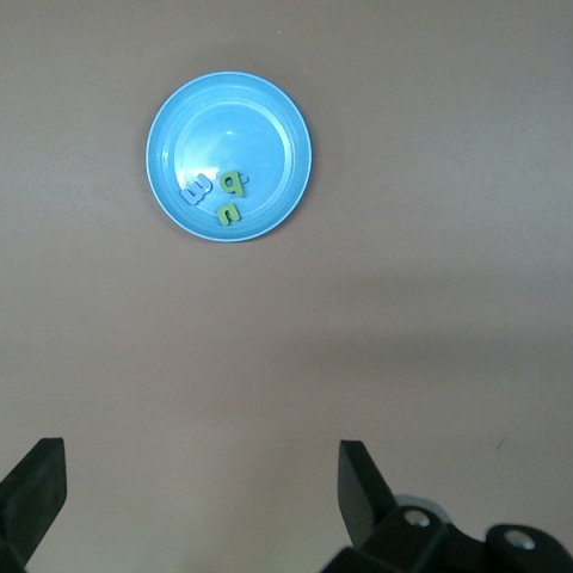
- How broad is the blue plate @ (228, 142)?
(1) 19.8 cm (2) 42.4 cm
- 1
